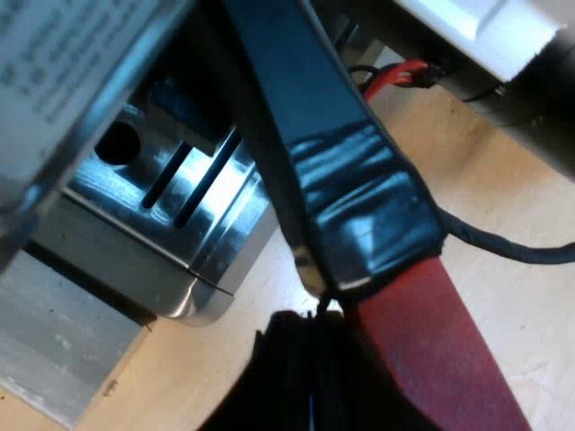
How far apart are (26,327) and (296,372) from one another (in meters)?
0.176

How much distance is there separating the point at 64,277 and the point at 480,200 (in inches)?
8.80

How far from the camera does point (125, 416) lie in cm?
27.5

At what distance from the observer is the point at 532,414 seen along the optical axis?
12.04 inches

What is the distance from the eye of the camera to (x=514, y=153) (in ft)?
1.053

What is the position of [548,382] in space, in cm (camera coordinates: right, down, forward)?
(14.3, 8.6, 30.9)

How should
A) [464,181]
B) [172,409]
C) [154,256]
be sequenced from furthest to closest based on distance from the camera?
[464,181] → [172,409] → [154,256]

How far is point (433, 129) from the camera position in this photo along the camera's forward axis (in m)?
0.316

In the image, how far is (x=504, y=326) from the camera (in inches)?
12.16

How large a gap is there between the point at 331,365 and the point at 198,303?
15.1 centimetres

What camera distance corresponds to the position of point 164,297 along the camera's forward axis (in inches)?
9.02

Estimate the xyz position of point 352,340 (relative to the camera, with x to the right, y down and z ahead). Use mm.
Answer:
(10, 20, 98)

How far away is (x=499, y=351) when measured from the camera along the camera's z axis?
0.308 metres

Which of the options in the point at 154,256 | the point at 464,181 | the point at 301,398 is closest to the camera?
the point at 301,398

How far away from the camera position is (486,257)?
31.2 centimetres

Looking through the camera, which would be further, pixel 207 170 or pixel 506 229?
pixel 506 229

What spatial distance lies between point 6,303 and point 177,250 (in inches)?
2.81

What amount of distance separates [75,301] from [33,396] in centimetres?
4.1

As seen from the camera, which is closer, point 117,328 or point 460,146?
point 117,328

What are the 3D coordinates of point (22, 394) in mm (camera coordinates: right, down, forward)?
(-111, 67, 223)

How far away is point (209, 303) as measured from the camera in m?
0.238

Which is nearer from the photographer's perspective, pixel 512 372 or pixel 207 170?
pixel 207 170

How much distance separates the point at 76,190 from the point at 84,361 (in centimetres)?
7.1
